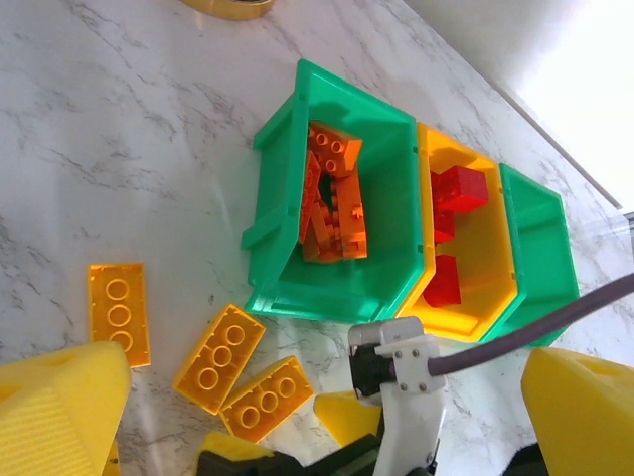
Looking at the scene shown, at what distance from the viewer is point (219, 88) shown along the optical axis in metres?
0.34

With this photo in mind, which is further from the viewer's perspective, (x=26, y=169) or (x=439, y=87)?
(x=439, y=87)

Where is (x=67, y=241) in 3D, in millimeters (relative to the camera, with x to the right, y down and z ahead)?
(-154, 2, 242)

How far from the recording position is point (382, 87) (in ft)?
1.51

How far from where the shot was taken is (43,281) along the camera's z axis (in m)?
0.23

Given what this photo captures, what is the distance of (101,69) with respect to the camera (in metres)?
0.28

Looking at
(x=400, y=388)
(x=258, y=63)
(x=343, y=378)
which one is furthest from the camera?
(x=258, y=63)

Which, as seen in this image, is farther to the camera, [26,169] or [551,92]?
[551,92]

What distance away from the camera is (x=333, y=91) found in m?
0.30

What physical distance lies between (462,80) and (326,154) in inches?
14.37

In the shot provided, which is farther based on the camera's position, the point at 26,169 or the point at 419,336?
the point at 26,169

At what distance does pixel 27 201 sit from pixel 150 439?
162mm

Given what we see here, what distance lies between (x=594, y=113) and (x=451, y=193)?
473mm

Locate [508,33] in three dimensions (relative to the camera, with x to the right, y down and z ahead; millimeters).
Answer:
(280, -298, 568)

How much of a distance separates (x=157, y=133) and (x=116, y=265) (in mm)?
108

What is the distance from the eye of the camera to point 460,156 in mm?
380

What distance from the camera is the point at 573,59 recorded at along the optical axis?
577 mm

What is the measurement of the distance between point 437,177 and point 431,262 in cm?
10.9

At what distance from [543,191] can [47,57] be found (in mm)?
482

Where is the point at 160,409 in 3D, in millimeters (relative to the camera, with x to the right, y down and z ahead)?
(-98, 107, 245)

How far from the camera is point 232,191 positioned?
0.32m

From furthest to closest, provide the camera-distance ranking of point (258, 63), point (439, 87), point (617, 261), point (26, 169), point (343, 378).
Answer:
point (617, 261)
point (439, 87)
point (258, 63)
point (343, 378)
point (26, 169)

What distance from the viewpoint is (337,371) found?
0.32 metres
